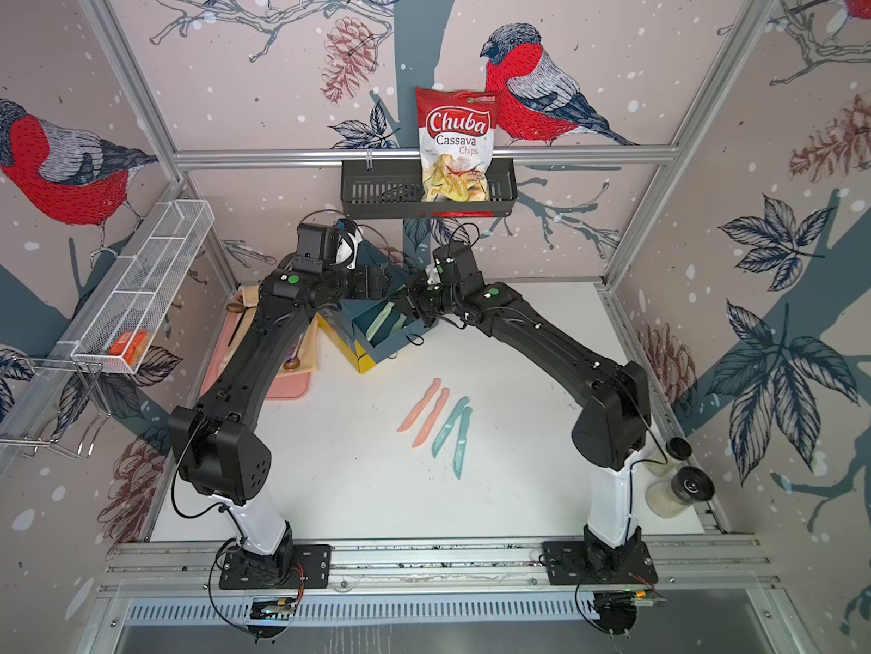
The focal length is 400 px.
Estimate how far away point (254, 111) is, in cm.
88.5
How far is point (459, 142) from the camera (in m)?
0.841
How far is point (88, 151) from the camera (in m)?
0.732
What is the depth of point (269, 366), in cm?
58.3
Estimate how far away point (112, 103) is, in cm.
78.4
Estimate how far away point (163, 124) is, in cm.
88.6
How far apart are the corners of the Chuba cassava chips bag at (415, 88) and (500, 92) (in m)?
0.180
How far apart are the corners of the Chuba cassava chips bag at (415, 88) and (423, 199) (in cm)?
22.7
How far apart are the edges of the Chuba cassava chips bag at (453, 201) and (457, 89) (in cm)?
23.1
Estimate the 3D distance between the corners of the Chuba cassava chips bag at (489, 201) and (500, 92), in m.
0.222
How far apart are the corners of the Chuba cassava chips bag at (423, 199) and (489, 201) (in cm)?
14.8
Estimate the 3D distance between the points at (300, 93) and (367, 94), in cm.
14.7
